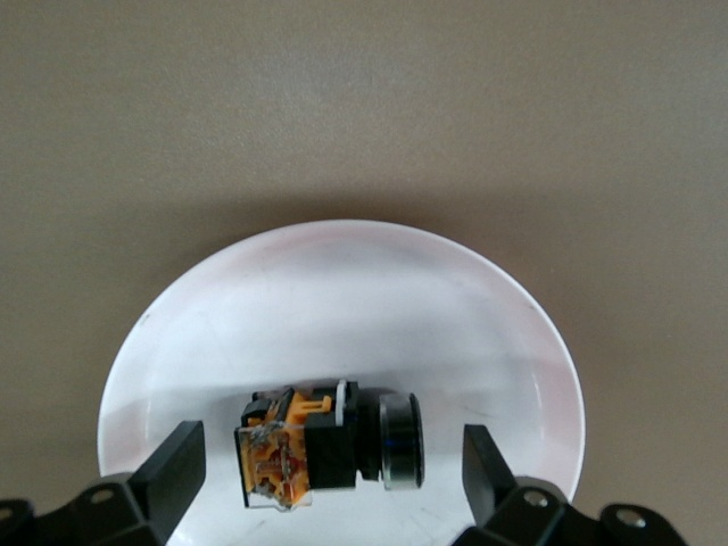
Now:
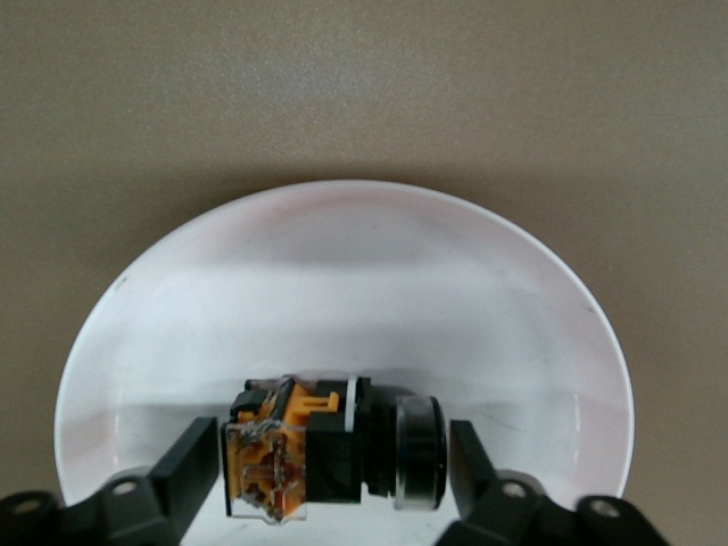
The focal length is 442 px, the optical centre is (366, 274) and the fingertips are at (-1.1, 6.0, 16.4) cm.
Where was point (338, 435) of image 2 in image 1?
[331, 429]
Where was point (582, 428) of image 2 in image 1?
[544, 409]
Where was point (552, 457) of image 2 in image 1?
[523, 438]
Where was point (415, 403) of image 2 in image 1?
[395, 399]
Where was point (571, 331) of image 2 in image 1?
[521, 328]
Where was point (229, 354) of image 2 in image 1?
[237, 372]
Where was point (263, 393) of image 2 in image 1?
[268, 401]
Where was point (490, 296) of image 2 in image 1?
[452, 303]
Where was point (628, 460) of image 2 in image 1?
[583, 430]
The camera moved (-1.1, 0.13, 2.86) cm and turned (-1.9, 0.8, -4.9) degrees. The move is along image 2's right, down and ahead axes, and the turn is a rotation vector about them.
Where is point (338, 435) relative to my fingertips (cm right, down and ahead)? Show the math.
Same point in image 1: (331, 429)
Lens distortion: small
With the camera's turn undone = (331, 429) rotated by (1.9, -0.8, 4.9) degrees = (313, 409)
Parallax in y = 409 - 435 = -26 px
Pixels from centre = 409 - 274 = 135 px
Depth = (focal length × move down - pixels from centre × move ahead) / parallax = (442 × 0.13 - 135 × 2.86) / (-26) = (57.46 - 386.1) / (-26) = -328.64 / (-26) = 12.6 cm
Right of the camera = (x - centre x) × depth / focal length = (338 - 366) × 12.6 / 442 = -0.8 cm
Down from the camera = (y - centre y) × depth / focal length = (435 - 274) × 12.6 / 442 = 4.6 cm
Offset = (right, down, depth) - fingertips = (-0.8, 4.6, 12.6) - (-1.1, 6.0, 16.4) = (0.3, -1.4, -3.8) cm
If I closed now, would that point be between the fingertips? no
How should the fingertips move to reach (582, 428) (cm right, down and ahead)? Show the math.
Same point in image 1: (544, 409)
Lens distortion: small
With the camera's turn undone = (544, 409) rotated by (1.9, -0.8, 4.9) degrees = (524, 407)
Parallax in x = 524 - 582 = -58 px
Pixels from centre = 524 - 366 = 158 px
Depth = (focal length × move right - pixels from centre × move ahead) / parallax = (442 × (-1.1) - 158 × 2.86) / (-58) = (-486.2 - 451.88) / (-58) = -938.08 / (-58) = 16.2 cm
Right of the camera = (x - centre x) × depth / focal length = (582 - 366) × 16.2 / 442 = 7.9 cm
Down from the camera = (y - centre y) × depth / focal length = (428 - 274) × 16.2 / 442 = 5.6 cm
Offset = (right, down, depth) - fingertips = (7.9, 5.6, 16.2) - (-1.1, 6.0, 16.4) = (9.0, -0.4, -0.2) cm
If I closed now, would that point be between the fingertips? no
